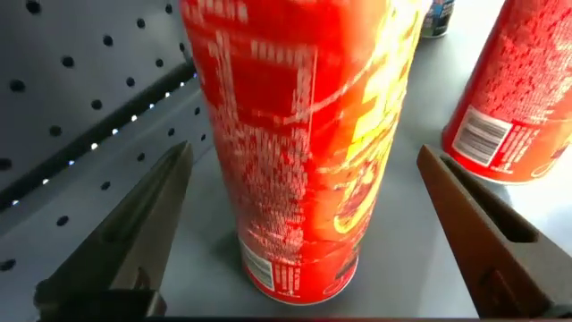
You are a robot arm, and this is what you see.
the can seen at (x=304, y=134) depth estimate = 0.076 m
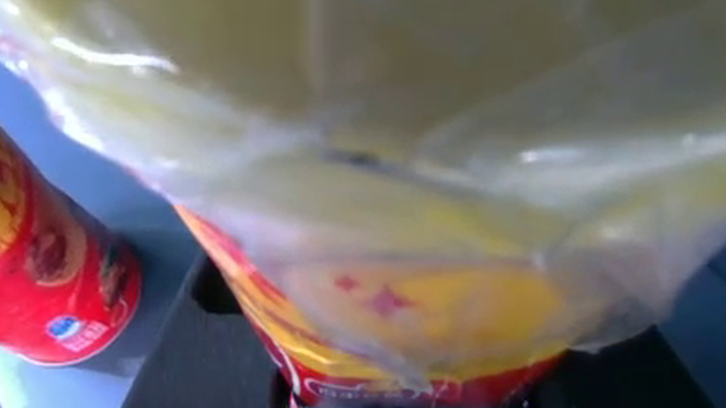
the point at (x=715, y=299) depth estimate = 0.293 m
